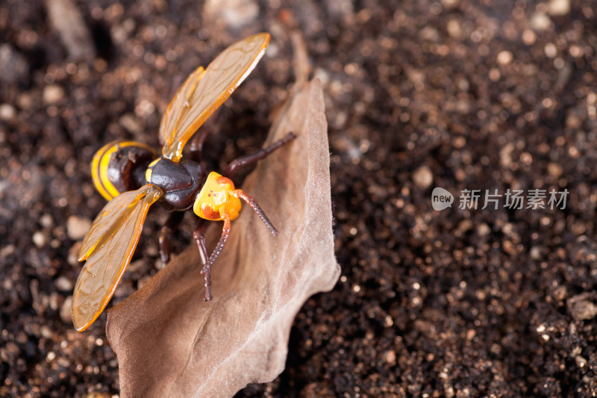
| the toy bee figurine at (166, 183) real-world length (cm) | 7.8 |
